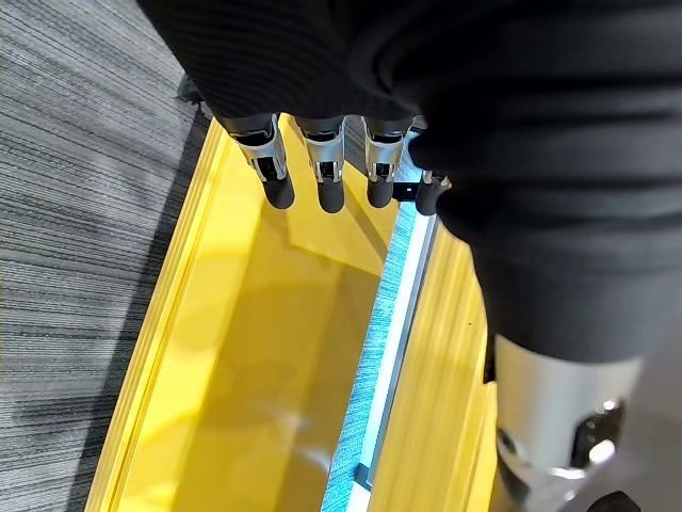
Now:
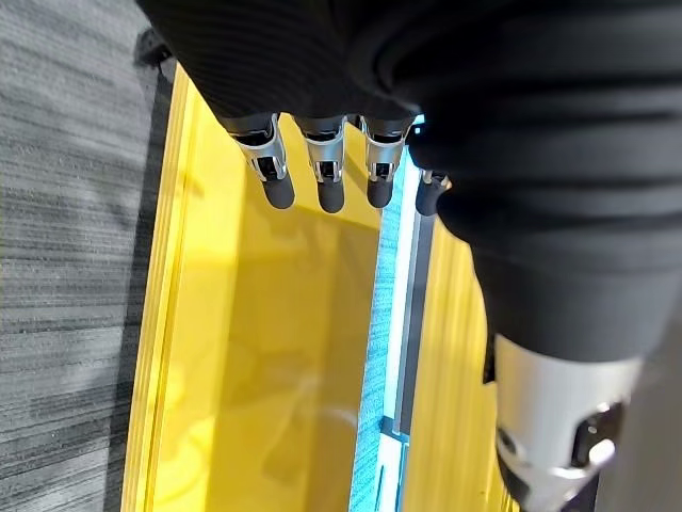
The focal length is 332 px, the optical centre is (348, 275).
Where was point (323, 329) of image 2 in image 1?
[310, 369]
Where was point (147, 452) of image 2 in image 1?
[117, 474]
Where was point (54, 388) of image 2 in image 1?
[40, 393]
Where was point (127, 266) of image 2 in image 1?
[133, 282]
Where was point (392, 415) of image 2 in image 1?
[368, 463]
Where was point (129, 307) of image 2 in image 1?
[127, 322]
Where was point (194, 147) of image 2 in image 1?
[218, 188]
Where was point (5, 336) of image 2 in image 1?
[5, 337]
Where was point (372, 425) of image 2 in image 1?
[346, 471]
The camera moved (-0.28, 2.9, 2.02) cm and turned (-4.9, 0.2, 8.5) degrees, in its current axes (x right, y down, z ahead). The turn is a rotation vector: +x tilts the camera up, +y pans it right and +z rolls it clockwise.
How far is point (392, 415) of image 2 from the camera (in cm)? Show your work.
Match in image 1: (368, 463)
Lens distortion: small
With the camera's turn undone = (368, 463) rotated by (4.9, -0.2, -8.5) degrees = (390, 423)
Disparity in y = 423 - 415 = 8 px, too small to triangulate
Depth by eye ≈ 96.0 cm
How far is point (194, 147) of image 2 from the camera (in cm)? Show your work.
Match in image 1: (218, 188)
Lens distortion: small
With the camera's turn undone = (218, 188) rotated by (4.9, -0.2, -8.5) degrees = (200, 178)
Disparity in y = 178 - 147 = 31 px
Pixels from centre = 178 - 275 = -97 px
Depth = (focal length · move down - pixels from centre · move ahead) / disparity = (332 · 2.9 - (-97) · 2.02) / 31 = (962.8 - (-195.94)) / 31 = 1158.74 / 31 = 37.4 cm
